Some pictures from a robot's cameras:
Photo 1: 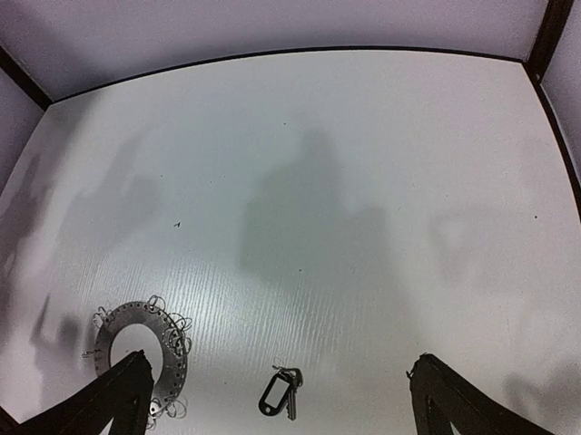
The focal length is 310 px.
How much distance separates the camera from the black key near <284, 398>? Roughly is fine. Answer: 26 cm
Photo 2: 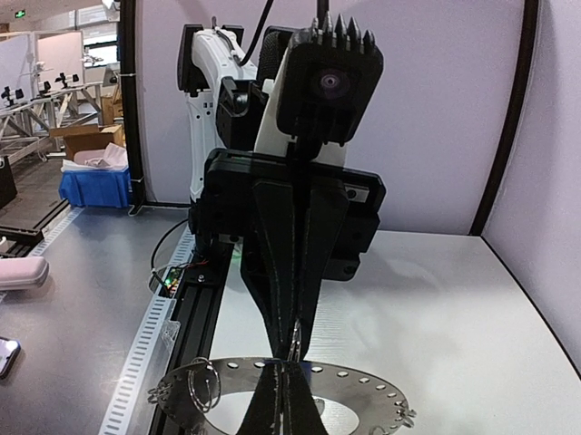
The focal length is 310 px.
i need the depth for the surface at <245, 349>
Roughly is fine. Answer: 46 cm
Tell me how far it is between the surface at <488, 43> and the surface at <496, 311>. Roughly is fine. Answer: 67 cm
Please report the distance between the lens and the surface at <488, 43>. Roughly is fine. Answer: 60 cm
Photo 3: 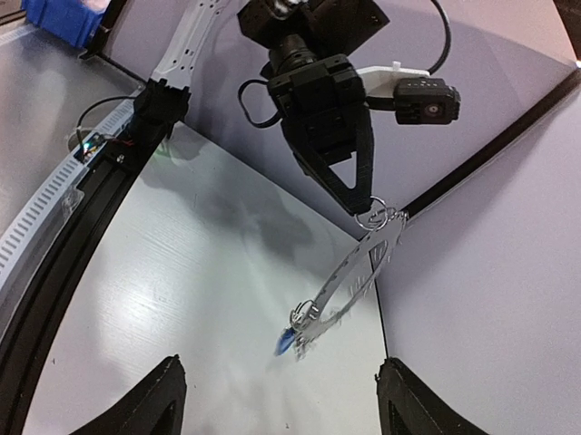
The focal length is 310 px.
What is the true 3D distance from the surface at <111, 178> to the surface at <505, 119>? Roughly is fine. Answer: 101 cm
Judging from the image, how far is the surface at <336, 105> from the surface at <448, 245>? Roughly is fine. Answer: 72 cm
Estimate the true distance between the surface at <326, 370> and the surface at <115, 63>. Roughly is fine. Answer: 88 cm
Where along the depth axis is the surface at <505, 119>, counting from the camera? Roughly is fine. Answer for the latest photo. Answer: 72 cm
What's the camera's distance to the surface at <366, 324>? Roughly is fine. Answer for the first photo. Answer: 28 cm
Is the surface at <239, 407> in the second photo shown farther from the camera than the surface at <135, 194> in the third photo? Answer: no
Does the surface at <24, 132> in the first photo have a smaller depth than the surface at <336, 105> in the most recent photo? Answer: no
